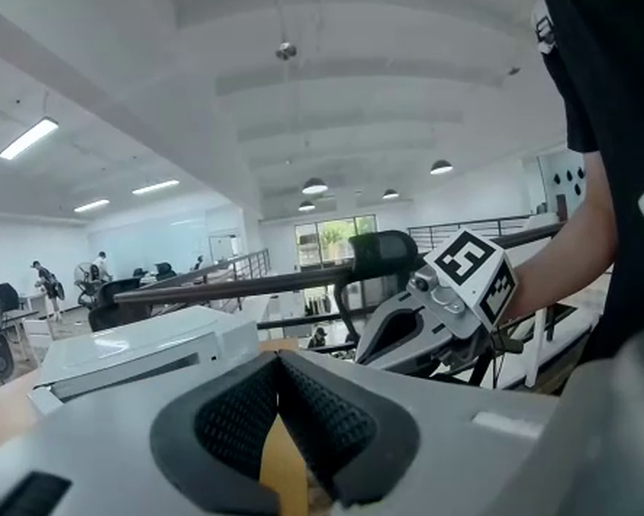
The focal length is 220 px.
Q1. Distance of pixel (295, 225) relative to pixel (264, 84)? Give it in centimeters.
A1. 411.3 centimeters

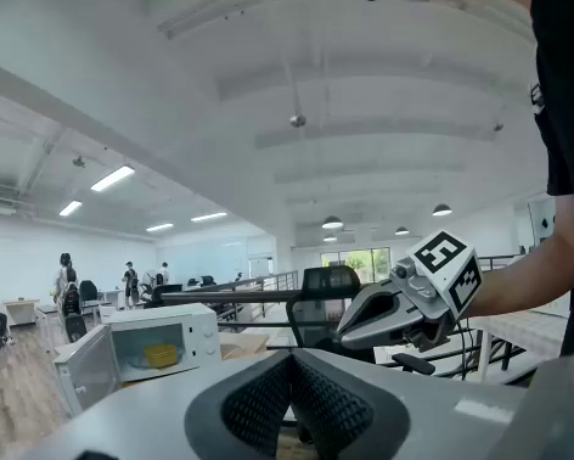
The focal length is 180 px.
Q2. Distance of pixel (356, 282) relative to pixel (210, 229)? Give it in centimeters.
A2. 595.9 centimeters

